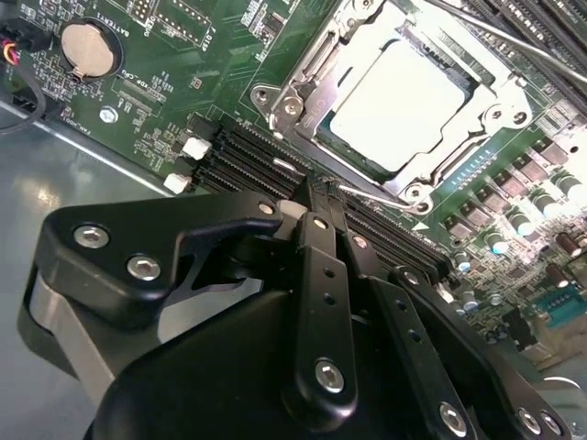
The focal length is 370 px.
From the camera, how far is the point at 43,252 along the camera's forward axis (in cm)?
6.8

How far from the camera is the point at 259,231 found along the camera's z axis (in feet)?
0.345

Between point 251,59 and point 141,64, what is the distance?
0.150 feet

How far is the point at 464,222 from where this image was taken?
7.08 inches

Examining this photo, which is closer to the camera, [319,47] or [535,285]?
[319,47]

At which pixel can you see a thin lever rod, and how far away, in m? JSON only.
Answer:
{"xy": [509, 38], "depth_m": 0.134}

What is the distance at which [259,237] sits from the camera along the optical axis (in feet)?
0.347

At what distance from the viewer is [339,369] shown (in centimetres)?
6.5

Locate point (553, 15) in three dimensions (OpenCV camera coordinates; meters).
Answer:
(0.094, -0.073, 0.129)

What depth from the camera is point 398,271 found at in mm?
117

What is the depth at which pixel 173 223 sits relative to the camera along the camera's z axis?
86 mm

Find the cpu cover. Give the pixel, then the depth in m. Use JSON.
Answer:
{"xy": [307, 69], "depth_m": 0.140}

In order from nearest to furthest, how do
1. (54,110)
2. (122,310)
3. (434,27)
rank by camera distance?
(122,310) < (434,27) < (54,110)

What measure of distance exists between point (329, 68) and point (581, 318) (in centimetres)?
19.4

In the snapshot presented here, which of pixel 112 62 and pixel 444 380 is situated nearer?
pixel 444 380

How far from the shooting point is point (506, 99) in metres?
0.146

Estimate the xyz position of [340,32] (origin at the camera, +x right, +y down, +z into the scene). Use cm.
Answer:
(1.8, -6.8, 13.3)

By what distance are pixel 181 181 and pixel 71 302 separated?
0.098 metres

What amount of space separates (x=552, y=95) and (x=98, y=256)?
0.173 meters
